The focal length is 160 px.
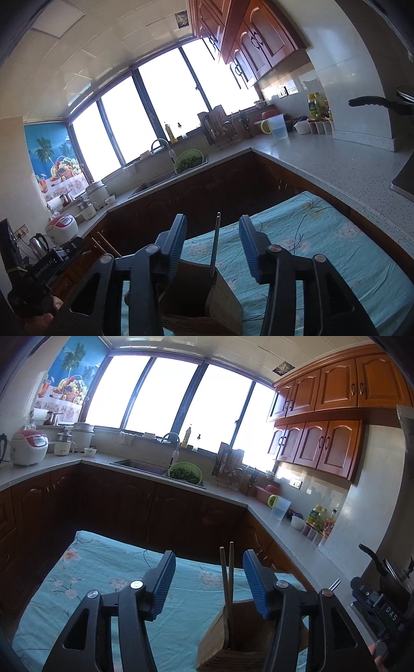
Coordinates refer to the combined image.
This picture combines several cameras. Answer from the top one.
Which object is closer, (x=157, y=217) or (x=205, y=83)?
(x=157, y=217)

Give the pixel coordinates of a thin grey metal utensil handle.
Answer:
[215,245]

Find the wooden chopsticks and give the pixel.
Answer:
(108, 244)

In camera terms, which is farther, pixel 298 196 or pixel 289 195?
pixel 289 195

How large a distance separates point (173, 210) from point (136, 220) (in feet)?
1.258

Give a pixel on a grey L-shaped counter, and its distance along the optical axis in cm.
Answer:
(323, 160), 45.1 cm

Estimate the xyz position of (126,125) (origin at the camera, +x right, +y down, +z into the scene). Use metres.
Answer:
(-1.090, -0.674, 1.804)

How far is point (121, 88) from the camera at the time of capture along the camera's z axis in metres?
1.658

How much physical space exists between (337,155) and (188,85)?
1887 millimetres

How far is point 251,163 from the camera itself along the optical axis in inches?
46.35

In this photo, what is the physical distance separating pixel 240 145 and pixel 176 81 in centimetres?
126.5

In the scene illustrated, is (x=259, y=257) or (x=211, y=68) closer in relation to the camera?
(x=259, y=257)

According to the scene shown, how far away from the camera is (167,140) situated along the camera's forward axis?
1828 millimetres

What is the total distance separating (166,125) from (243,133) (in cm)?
85.2

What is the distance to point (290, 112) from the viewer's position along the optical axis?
52.75 inches

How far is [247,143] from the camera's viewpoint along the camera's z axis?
1301 millimetres

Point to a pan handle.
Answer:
(372, 102)

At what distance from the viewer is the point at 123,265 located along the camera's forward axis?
0.069 meters

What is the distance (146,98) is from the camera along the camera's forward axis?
1.738 meters

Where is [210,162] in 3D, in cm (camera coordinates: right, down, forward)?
(-0.1, -11.2, 123.8)

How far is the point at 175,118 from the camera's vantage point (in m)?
1.850
